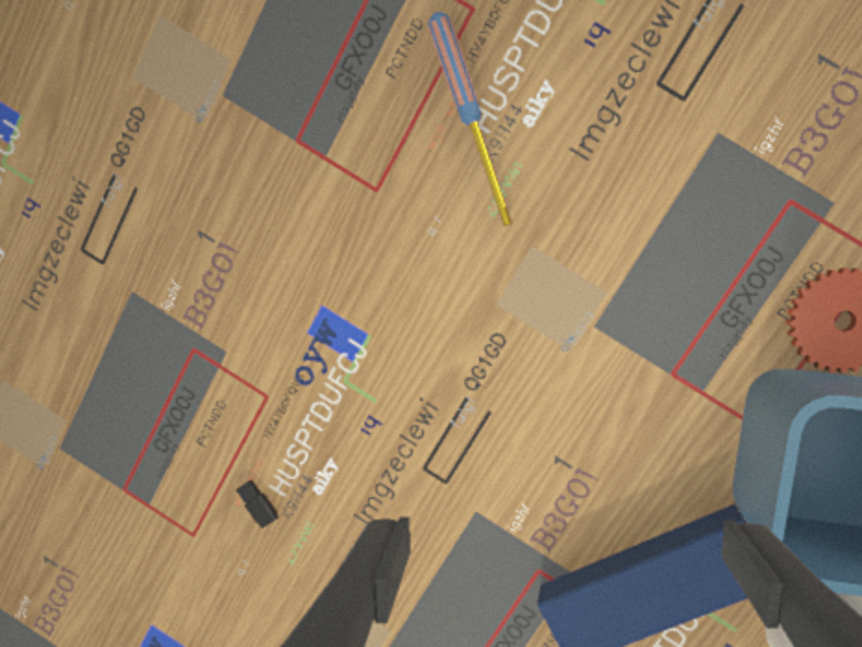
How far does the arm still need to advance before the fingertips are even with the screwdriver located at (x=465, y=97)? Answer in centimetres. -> 27 cm
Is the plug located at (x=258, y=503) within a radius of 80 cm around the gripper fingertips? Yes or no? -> yes
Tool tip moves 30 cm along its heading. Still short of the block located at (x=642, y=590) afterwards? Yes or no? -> no
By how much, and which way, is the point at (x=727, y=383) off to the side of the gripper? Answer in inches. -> 5 in to the right
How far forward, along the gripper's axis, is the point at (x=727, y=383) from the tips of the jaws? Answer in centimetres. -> 26 cm
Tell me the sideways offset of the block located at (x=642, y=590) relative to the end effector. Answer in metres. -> 0.07 m to the right
